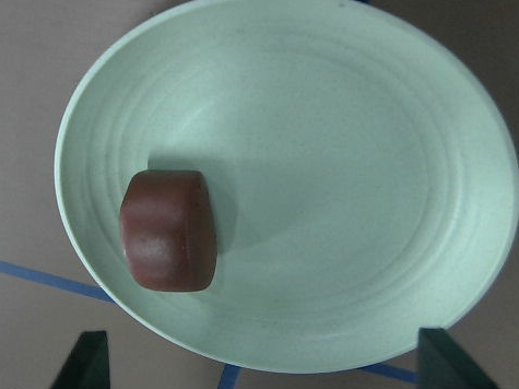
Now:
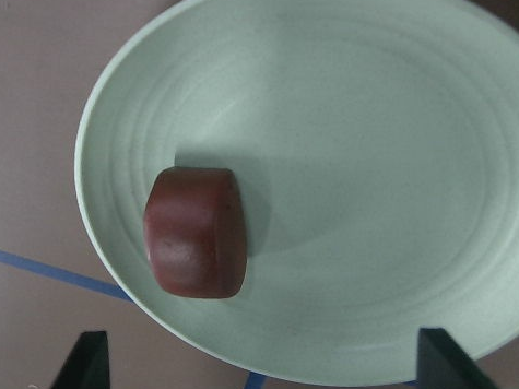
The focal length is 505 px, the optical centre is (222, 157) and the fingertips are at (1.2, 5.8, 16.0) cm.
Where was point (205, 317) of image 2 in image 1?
[180, 312]
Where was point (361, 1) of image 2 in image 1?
[309, 18]
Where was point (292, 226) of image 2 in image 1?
[257, 224]
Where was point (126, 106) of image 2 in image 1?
[102, 114]
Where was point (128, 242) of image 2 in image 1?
[105, 242]
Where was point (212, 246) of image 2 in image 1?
[183, 241]
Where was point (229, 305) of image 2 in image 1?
[202, 300]
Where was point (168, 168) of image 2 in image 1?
[142, 171]
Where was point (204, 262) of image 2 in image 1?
[176, 256]
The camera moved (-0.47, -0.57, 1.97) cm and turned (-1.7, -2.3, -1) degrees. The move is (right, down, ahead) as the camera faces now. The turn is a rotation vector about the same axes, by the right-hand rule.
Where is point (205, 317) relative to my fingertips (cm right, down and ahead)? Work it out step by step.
Same point in image 1: (180, 312)
Lens distortion: small
Corrected for the turn = (180, 312) rotated by (1.7, 2.3, 1) degrees = (198, 295)
Parallax in y = 295 − 317 = -22 px
Pixels from centre = 295 − 157 = 138 px
Depth = (focal length × move down − pixels from centre × move ahead) ÷ parallax = (505 × (-0.57) − 138 × 1.97) ÷ (-22) = (-287.85 − 271.86) ÷ (-22) = -559.71 ÷ (-22) = 25.4 cm
Right of the camera = (x − centre x) × depth ÷ focal length = (205 − 222) × 25.4 ÷ 505 = -0.9 cm
Down from the camera = (y − centre y) × depth ÷ focal length = (317 − 157) × 25.4 ÷ 505 = 8.0 cm
Offset = (right, down, depth) − fingertips = (-0.9, 8.0, 25.4) − (1.2, 5.8, 16.0) = (-2.1, 2.2, 9.4) cm
Between the fingers? no
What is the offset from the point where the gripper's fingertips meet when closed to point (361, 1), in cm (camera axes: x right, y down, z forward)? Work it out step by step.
Same point in image 1: (309, 18)
Lens distortion: small
Corrected for the turn = (309, 18) rotated by (1.7, 2.3, 1) degrees = (333, 2)
Parallax in x = 333 − 361 = -28 px
Pixels from centre = 333 − 222 = 111 px
Depth = (focal length × move right − pixels from centre × move ahead) ÷ parallax = (505 × (-0.47) − 111 × 1.97) ÷ (-28) = (-237.35 − 218.67) ÷ (-28) = -456.02 ÷ (-28) = 16.3 cm
Right of the camera = (x − centre x) × depth ÷ focal length = (361 − 222) × 16.3 ÷ 505 = 4.5 cm
Down from the camera = (y − centre y) × depth ÷ focal length = (1 − 157) × 16.3 ÷ 505 = -5.0 cm
Offset = (right, down, depth) − fingertips = (4.5, -5.0, 16.3) − (1.2, 5.8, 16.0) = (3.3, -10.8, 0.3) cm
Between the fingers? no
